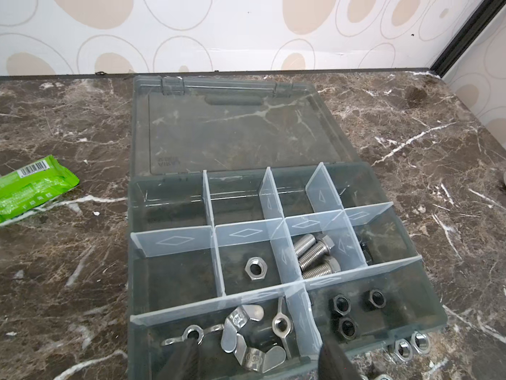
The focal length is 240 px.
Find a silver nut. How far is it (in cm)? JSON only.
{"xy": [257, 267], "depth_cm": 27.6}
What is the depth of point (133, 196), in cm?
24.6
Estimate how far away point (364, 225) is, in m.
0.34
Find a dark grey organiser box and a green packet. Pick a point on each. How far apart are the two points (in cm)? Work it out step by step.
Dark grey organiser box: pixel (189, 269), depth ~ 26.3 cm
Green packet: pixel (28, 186), depth ~ 25.1 cm
Gap in the image plane ~ 18.3 cm
Depth gap = 26.3 - 25.1 = 1.2 cm
Straight-line distance = sqrt(gap in the image plane**2 + depth gap**2) = sqrt(18.3**2 + 1.2**2) = 18.3 cm
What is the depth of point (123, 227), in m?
0.27
